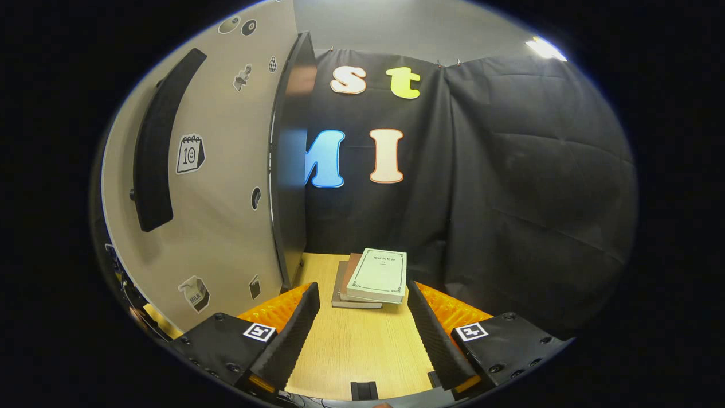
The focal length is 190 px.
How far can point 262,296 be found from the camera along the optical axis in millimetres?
286

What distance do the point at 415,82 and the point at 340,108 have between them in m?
0.451

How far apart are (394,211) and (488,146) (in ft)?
1.811

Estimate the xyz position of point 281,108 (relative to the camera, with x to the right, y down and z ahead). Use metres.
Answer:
(-0.167, -0.226, 0.303)

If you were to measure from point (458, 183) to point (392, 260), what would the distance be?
0.472m

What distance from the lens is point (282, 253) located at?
38.5 cm

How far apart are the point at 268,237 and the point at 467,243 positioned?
757 mm

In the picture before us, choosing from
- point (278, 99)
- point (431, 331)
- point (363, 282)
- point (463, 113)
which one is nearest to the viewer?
point (431, 331)

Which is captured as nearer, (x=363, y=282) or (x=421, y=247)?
(x=363, y=282)

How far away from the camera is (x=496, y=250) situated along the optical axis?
0.592 metres

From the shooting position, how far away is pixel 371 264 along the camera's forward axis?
575 mm

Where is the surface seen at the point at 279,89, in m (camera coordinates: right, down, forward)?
(-0.177, -0.281, 0.289)

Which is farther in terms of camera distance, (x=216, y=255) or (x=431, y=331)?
(x=216, y=255)

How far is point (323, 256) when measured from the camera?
30.09 inches

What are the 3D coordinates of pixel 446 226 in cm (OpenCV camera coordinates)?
(40.3, 11.9, 80.3)

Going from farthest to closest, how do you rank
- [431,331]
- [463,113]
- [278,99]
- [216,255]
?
[463,113]
[278,99]
[216,255]
[431,331]

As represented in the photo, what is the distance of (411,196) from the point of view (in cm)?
83.1

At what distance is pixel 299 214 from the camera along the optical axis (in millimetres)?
574

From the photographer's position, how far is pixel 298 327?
0.081 meters

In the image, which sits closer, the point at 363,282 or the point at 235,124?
the point at 235,124

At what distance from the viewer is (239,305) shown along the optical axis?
19.3 centimetres

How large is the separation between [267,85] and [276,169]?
200mm

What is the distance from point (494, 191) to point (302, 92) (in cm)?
80.9
